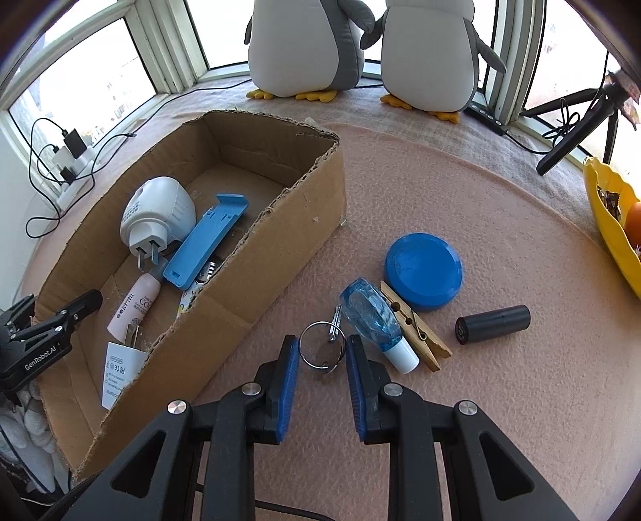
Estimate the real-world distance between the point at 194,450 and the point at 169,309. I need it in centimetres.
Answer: Somewhere around 11.9 centimetres.
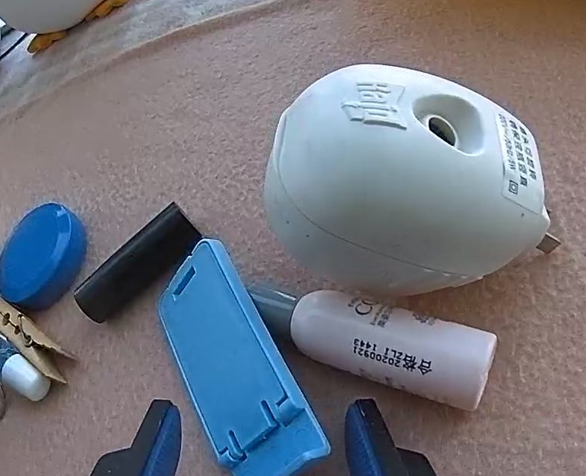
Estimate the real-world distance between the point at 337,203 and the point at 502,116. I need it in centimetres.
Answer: Somewhere around 4.9 centimetres.
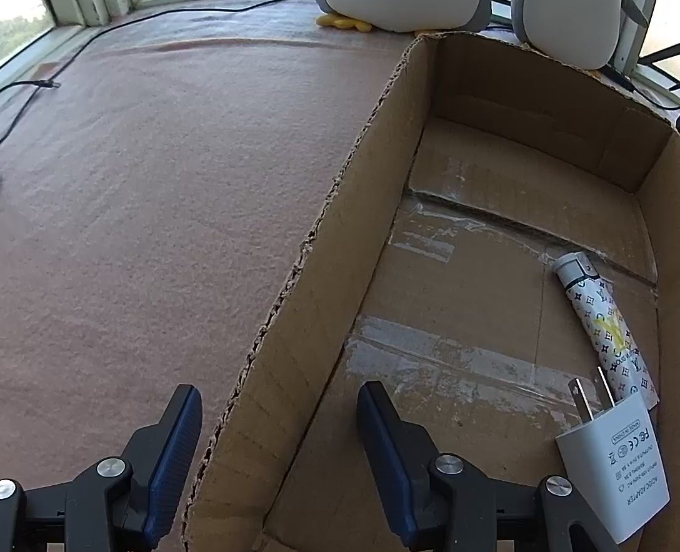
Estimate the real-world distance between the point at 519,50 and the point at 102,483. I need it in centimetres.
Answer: Somewhere around 25.7 centimetres.
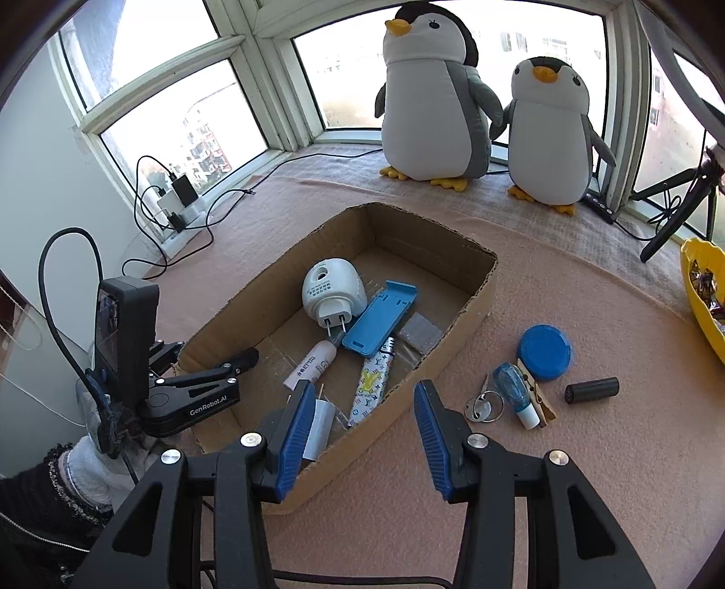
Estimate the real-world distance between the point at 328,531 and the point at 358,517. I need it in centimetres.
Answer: Somewhere around 2.8 centimetres.
